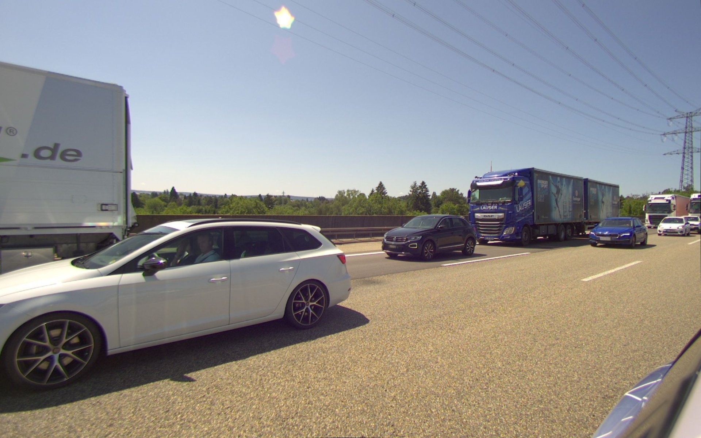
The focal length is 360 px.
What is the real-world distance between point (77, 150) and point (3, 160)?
0.93 metres

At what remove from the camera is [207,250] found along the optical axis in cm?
442

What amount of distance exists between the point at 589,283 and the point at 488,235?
418 inches

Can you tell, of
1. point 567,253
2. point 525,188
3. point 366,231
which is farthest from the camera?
point 366,231

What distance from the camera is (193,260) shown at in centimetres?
404

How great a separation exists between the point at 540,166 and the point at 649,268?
9639 millimetres

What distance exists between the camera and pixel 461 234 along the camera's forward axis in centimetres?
1358

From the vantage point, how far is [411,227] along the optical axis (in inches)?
504

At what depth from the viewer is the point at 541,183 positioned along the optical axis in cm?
1915

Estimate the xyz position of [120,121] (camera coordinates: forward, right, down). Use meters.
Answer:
(6.40, -3.97, -1.58)

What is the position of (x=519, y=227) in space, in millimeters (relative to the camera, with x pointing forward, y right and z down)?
(17615, 8432, 580)

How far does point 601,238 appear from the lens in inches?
700

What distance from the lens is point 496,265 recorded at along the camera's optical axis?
424 inches

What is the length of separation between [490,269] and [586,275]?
7.35 feet

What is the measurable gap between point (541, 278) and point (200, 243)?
7834 millimetres

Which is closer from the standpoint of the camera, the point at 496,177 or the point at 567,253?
the point at 567,253

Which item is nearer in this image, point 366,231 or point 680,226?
point 366,231

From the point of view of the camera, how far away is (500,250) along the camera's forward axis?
15304 mm

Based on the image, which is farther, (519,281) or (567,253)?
(567,253)

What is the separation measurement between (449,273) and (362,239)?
10784 millimetres

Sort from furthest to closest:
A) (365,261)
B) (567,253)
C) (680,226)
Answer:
(680,226) > (567,253) > (365,261)

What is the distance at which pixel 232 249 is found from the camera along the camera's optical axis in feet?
14.0

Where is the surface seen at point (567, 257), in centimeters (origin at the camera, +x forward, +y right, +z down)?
(1301, 797, 148)
